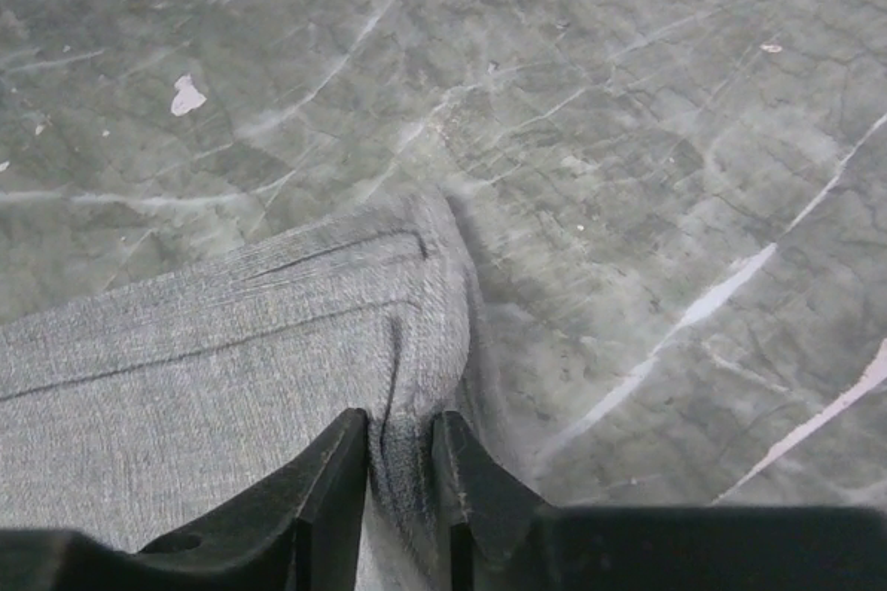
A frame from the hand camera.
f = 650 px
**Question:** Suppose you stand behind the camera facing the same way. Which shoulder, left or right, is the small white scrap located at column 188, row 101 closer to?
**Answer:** left

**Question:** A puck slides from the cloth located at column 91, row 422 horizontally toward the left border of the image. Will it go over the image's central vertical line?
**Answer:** no

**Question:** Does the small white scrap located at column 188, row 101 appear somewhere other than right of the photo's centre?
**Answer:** yes

